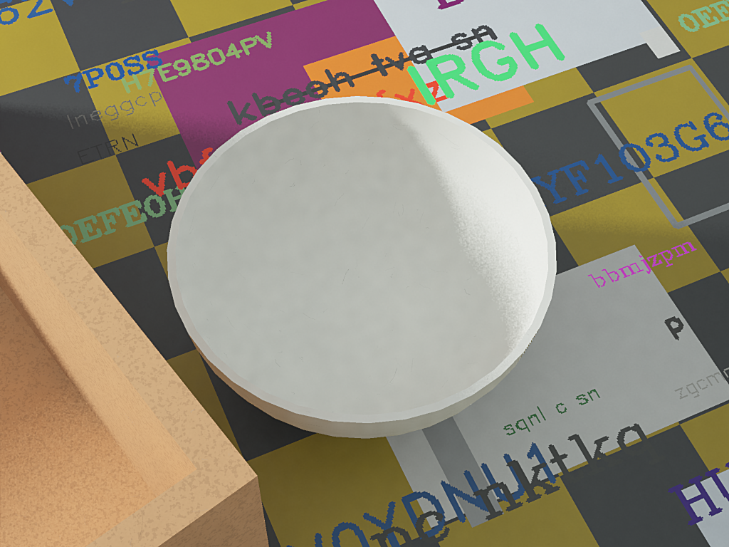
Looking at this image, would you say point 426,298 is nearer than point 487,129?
Yes

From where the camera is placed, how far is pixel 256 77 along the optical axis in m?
0.556

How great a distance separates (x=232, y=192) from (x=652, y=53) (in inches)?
8.75

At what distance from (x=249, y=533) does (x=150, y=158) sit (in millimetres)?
228

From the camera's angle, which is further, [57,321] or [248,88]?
[248,88]

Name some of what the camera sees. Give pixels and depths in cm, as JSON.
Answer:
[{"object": "bowl", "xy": [362, 265], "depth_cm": 49.7}]

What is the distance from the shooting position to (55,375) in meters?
0.470

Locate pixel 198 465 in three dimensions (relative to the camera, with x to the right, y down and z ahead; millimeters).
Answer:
(-45, 52, 325)

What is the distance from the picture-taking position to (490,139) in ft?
1.516

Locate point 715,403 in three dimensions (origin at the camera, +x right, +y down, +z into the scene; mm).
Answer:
(137, 51, 470)

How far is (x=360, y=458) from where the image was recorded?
0.456 meters

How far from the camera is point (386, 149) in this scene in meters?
0.488

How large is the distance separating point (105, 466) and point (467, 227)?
6.67 inches

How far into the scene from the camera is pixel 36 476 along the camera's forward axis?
44.7cm

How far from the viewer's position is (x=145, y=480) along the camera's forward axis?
44.2 cm

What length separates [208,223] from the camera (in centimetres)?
46.3

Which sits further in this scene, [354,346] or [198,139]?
[198,139]

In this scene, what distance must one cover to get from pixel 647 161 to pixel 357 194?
134 mm
